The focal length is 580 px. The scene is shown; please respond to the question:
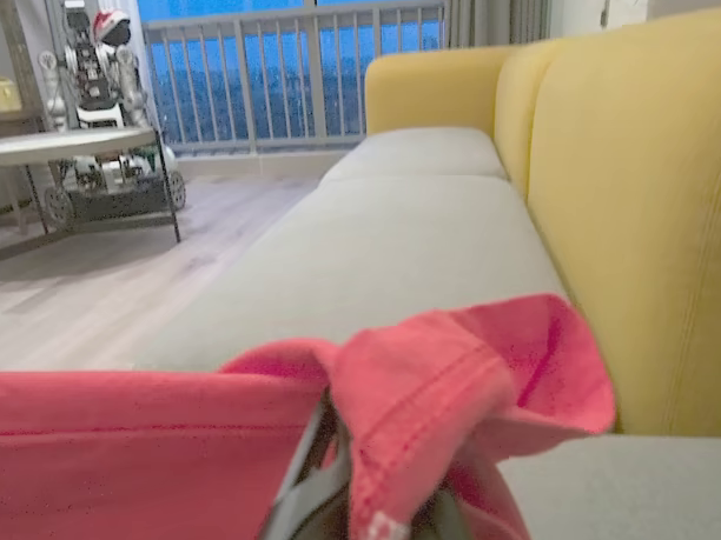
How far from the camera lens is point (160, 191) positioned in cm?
273.3

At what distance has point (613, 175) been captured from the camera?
2.187ft

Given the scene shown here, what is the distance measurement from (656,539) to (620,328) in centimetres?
30.4

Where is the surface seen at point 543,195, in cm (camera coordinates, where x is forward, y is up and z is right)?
(114.0, 14.1, 35.4)

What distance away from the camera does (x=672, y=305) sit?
50.0cm

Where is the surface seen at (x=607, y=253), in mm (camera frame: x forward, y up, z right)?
(666, 18, 280)

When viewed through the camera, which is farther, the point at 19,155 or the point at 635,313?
the point at 19,155

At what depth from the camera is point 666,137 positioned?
1.706 feet

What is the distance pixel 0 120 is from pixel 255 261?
2.31 metres

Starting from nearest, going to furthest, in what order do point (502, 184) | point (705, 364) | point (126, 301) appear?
point (705, 364)
point (502, 184)
point (126, 301)

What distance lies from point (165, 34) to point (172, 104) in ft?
1.31

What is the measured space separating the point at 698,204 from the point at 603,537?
0.28 meters

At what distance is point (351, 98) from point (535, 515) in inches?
130.95

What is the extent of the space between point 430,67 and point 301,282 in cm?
186.8

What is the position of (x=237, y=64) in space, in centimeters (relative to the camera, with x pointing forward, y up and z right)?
(352.4, 121.3, -71.9)

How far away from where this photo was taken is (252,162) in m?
3.48

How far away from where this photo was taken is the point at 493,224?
1057mm

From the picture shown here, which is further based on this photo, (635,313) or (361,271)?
(361,271)

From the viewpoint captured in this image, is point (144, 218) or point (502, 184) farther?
point (144, 218)

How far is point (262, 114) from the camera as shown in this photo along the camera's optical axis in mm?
3594

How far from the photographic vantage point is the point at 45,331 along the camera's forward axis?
160.0 centimetres

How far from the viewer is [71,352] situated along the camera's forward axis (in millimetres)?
1455

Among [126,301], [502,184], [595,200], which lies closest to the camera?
[595,200]
